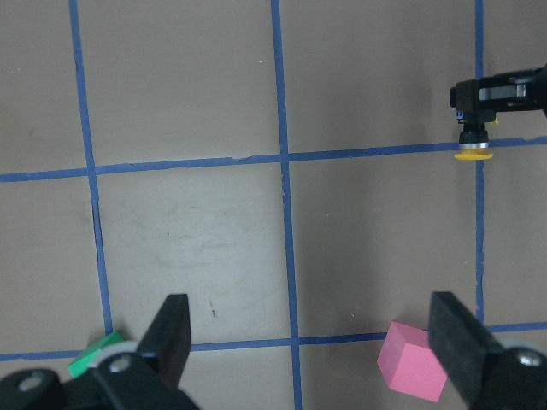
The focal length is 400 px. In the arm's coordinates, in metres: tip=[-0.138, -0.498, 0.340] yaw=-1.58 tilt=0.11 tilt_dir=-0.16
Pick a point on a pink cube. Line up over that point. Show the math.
Pink cube: at (413, 371)
Where the gripper would land: (291, 209)
Error right in the image ≈ 0.135 m
Error up in the image ≈ -0.182 m
Image right, in the arm's axes = (cos(yaw), sin(yaw)) = (cos(-1.58), sin(-1.58)) = (-0.009, -1.000)
Image up, in the arm's axes = (-sin(yaw), cos(yaw)) = (1.000, -0.009)
Move = error right * image right + error up * image up = 0.135 * (-0.009, -1.000) + (-0.182) * (1.000, -0.009) = (-0.183, -0.133) m
Target = tip + move = (-0.138, -0.498) + (-0.183, -0.133) = (-0.321, -0.631) m
Length of the move = sqrt((-0.183)^2 + (-0.133)^2) = 0.226 m
Lined up before moving (within 0.02 m)? 0.226 >= 0.02, so no
